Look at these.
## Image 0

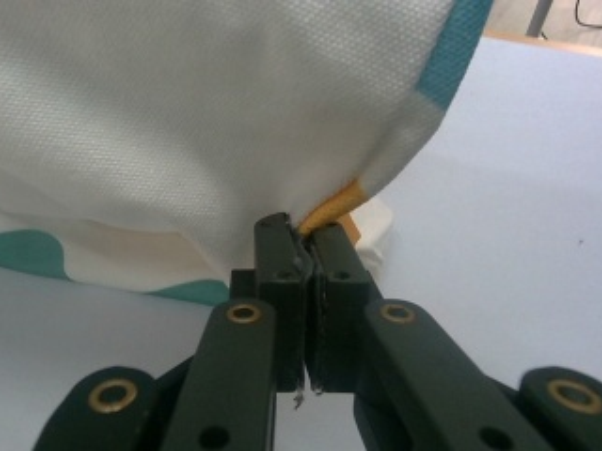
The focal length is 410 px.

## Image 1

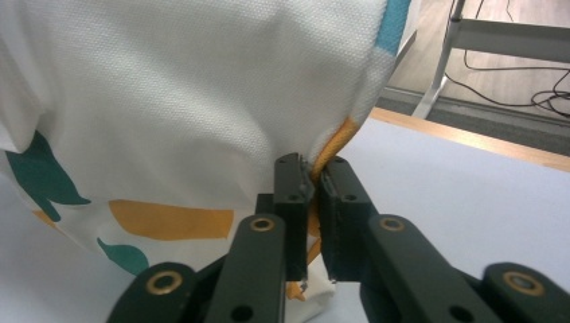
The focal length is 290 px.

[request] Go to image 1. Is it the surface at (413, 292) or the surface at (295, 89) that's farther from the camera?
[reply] The surface at (295, 89)
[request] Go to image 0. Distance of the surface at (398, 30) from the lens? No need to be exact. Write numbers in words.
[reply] Eight centimetres
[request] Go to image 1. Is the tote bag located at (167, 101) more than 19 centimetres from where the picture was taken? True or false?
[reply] False
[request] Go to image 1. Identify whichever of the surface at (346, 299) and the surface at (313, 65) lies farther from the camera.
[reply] The surface at (346, 299)
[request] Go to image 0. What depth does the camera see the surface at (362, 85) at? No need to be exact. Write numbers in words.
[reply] Eight centimetres
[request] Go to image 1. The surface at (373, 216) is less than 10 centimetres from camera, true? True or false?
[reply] True
